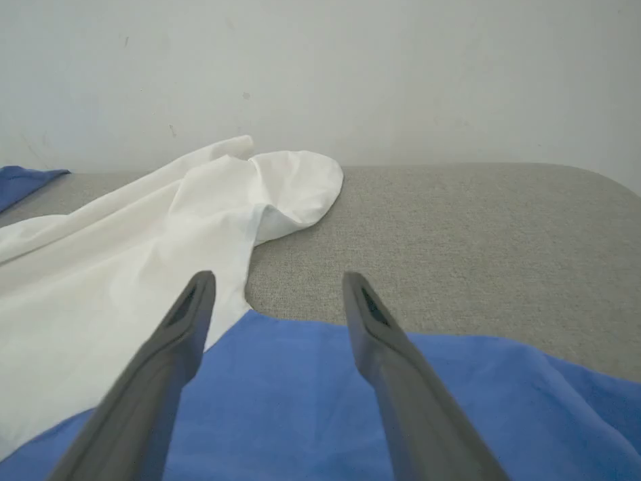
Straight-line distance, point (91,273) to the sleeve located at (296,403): 0.174 metres.
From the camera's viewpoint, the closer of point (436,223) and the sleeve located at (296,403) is the sleeve located at (296,403).
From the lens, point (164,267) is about 0.225 metres away.
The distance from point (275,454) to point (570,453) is 0.127 metres.
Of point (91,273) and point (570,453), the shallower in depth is point (570,453).
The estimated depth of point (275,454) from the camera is 0.150 metres.
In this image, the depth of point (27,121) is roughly 0.480 metres.
